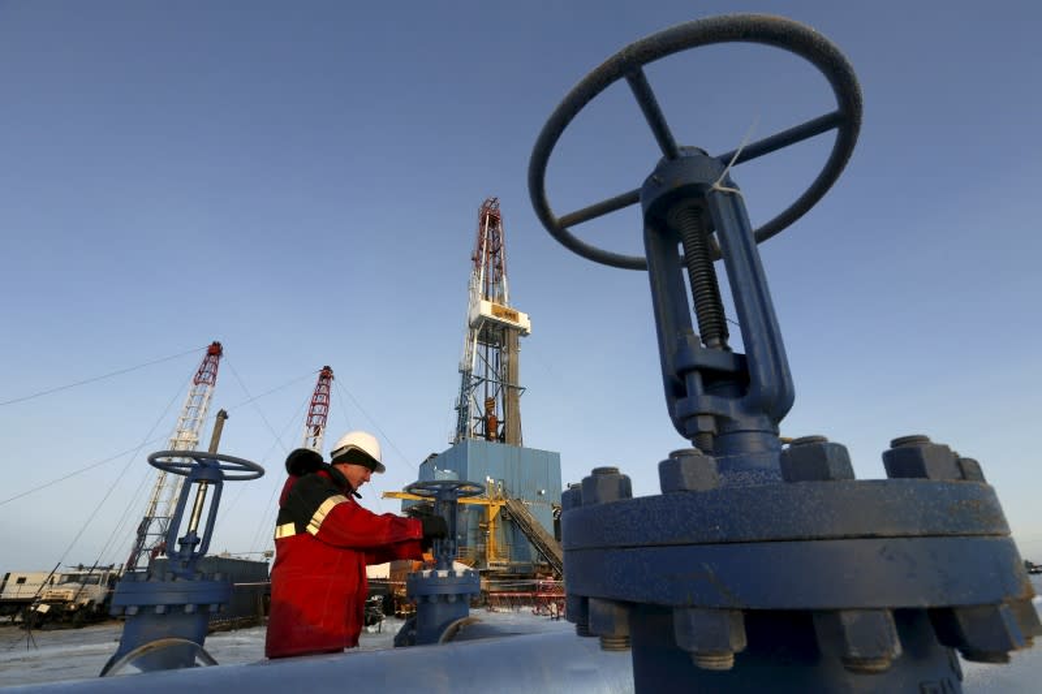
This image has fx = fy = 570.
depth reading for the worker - 9.6 ft
